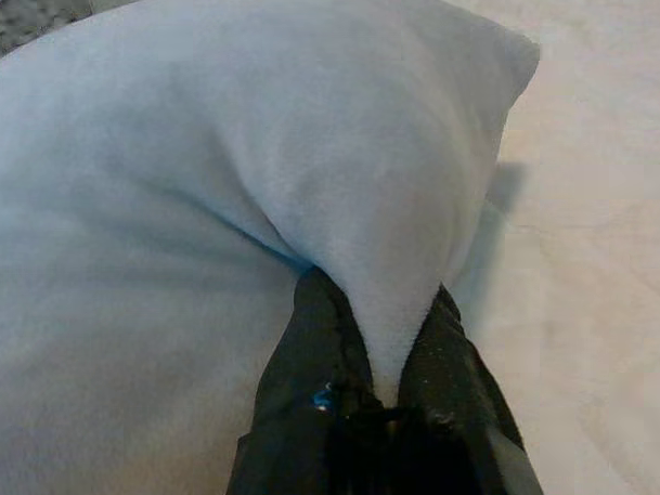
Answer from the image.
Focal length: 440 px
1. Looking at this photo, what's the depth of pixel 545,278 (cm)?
27.7 centimetres
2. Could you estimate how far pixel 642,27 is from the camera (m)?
0.462 metres
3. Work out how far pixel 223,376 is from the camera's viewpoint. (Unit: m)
0.086 metres
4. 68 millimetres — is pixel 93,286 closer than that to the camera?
nope
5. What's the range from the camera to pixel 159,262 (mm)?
101 millimetres
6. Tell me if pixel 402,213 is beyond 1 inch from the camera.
yep
